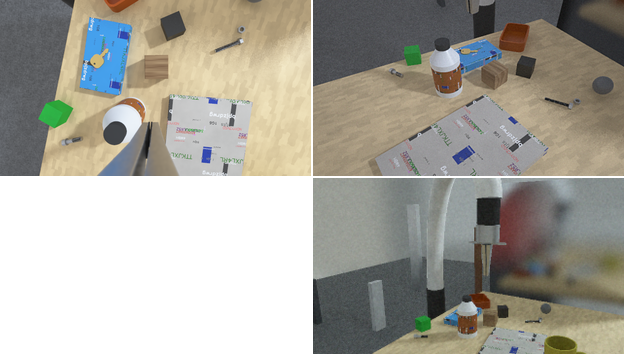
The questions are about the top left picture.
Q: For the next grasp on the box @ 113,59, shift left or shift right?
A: Hmm, left.
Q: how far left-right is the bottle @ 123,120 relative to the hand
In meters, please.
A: For the bottle @ 123,120: 0.043 m to the left.
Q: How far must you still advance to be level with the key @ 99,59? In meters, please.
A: Estimated 0.170 m.
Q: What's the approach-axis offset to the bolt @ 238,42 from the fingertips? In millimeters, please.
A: Around 177 mm to go.
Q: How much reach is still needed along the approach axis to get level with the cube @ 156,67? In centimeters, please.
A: About 14.8 cm, forward only.
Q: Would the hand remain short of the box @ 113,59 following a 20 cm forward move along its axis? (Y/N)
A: N.
